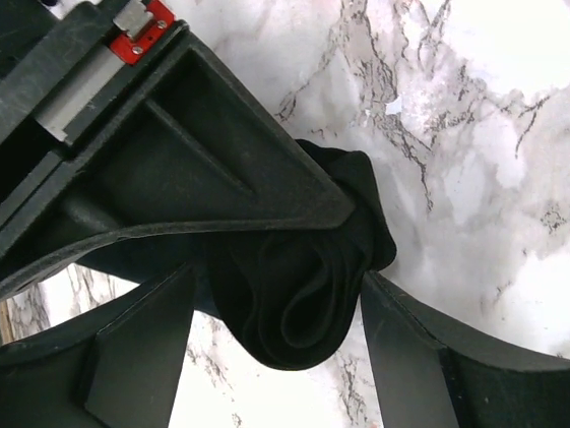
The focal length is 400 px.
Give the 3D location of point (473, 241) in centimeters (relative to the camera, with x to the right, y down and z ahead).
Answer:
(7.3, 1.1, 15.2)

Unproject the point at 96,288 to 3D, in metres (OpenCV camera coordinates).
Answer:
(-0.135, 0.053, 0.281)

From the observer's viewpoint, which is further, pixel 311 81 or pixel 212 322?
pixel 212 322

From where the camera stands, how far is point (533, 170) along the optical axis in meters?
0.140

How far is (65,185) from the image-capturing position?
0.115 m

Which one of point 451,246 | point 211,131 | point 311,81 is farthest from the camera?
point 311,81

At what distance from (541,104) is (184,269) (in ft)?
0.443

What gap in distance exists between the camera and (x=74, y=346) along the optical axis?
0.072m

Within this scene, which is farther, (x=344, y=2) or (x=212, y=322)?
(x=212, y=322)

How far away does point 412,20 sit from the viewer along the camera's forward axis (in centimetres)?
15.8

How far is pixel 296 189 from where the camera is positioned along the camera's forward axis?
142 mm

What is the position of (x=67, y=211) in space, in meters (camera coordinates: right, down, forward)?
(-0.067, -0.001, 0.122)

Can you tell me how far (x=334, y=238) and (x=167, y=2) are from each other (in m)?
0.170

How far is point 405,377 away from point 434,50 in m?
0.126

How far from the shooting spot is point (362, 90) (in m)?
0.171

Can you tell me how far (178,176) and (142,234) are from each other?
22 millimetres

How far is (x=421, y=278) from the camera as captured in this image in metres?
0.163

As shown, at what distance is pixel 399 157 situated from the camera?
16.4 centimetres

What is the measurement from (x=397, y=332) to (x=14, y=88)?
11.5 centimetres

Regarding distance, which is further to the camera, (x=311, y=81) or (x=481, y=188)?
(x=311, y=81)

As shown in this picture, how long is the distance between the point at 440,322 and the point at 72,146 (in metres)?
0.108

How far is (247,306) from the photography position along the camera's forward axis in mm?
147

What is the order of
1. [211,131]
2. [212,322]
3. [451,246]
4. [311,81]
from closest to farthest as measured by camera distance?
[211,131] < [451,246] < [311,81] < [212,322]
